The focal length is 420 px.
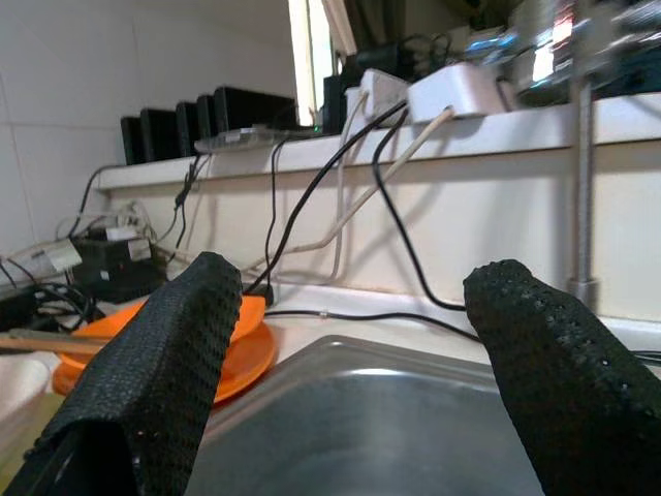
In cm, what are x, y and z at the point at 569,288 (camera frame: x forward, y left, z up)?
(34.2, -20.2, -3.8)

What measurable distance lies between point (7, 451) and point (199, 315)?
0.971ft

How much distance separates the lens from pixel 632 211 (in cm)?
35.4

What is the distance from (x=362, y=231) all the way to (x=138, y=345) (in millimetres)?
470

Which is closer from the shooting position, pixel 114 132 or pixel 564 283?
pixel 564 283

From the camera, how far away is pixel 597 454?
61 millimetres

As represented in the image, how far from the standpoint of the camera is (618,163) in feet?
1.161

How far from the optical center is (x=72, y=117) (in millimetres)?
838

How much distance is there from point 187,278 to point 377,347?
390 mm

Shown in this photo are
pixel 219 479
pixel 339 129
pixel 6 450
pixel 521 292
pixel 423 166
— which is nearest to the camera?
pixel 521 292

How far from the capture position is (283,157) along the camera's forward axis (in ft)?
1.802

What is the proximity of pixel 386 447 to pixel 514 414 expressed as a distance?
0.366 metres

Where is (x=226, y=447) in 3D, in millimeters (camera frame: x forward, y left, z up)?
(340, 85, -170)

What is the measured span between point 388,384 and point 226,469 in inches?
6.46

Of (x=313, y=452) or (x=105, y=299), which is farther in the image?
(x=105, y=299)

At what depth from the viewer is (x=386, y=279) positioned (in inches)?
20.60

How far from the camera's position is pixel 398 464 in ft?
1.322

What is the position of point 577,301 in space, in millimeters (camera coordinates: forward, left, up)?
(76, -46, -11)

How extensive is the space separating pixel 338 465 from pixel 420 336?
0.161m

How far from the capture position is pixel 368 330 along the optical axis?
496mm

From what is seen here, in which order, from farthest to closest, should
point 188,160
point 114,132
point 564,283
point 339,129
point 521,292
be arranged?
point 114,132 > point 188,160 > point 339,129 > point 564,283 > point 521,292

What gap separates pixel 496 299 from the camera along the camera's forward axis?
0.293ft
